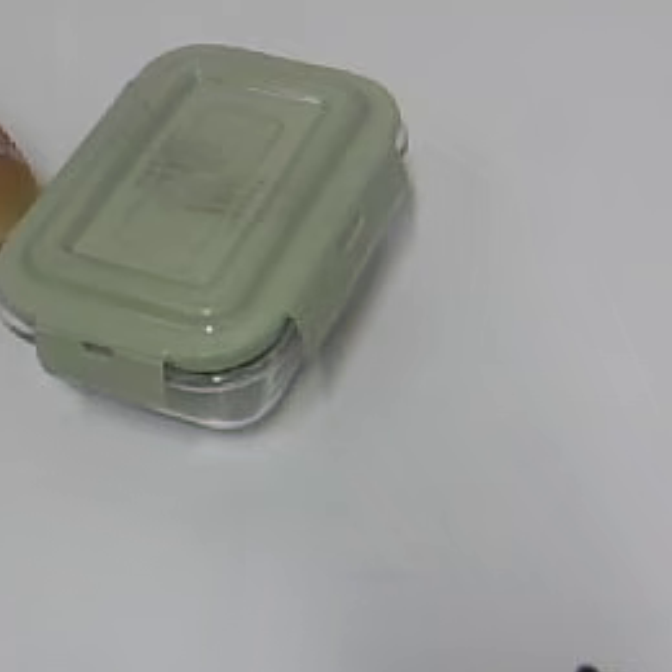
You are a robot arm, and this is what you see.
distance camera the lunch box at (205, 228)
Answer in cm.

40.8 cm

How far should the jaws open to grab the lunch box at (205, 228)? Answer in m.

0.110 m

